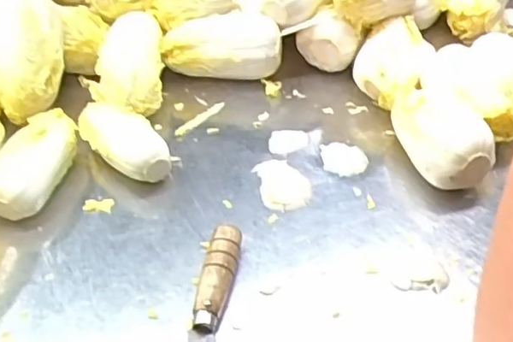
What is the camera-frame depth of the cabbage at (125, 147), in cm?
58.1
